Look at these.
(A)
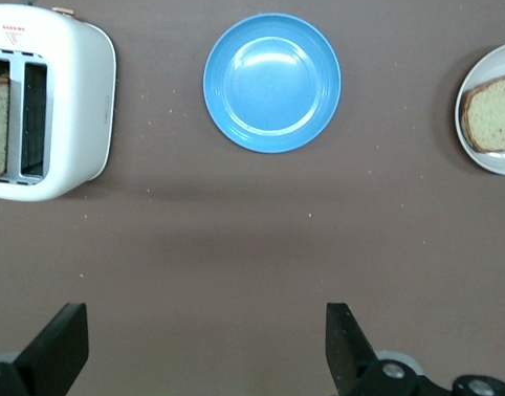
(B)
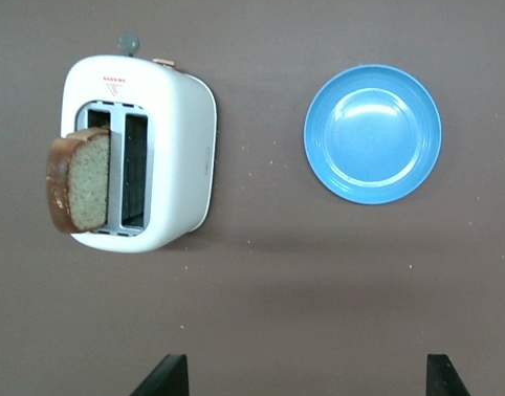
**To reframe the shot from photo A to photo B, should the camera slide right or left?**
left

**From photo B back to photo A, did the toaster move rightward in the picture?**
no

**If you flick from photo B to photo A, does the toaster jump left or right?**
left

